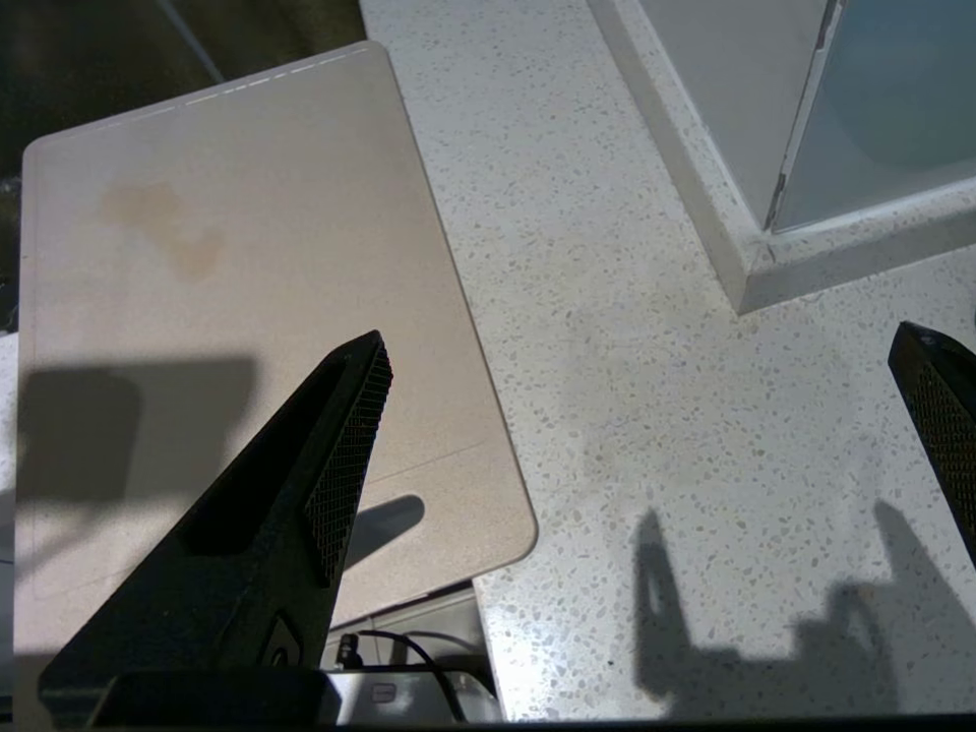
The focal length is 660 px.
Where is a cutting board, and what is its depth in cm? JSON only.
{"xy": [237, 306], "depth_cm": 38.0}
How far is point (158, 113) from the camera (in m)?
0.455
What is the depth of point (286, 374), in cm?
35.9
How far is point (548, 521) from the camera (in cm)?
31.6
